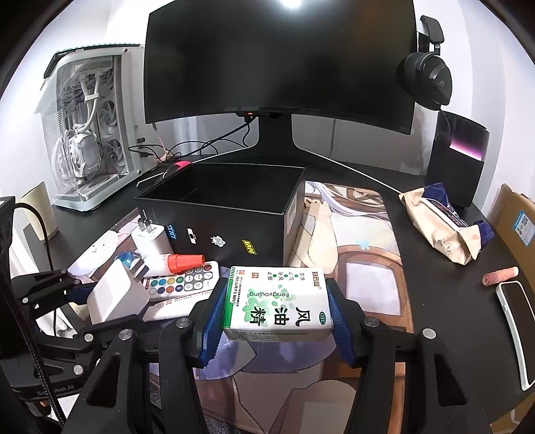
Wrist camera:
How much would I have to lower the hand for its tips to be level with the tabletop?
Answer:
The drop is 46 millimetres.
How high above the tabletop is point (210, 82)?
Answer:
Its height is 208 millimetres.
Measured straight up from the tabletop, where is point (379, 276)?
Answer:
It's 0 millimetres up.
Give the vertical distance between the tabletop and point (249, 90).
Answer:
It's 178 millimetres up.
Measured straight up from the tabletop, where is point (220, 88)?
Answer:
It's 190 millimetres up.
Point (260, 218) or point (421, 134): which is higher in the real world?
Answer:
It's point (421, 134).
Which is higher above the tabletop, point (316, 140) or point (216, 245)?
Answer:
It's point (316, 140).
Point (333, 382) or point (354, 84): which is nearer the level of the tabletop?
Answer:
It's point (333, 382).
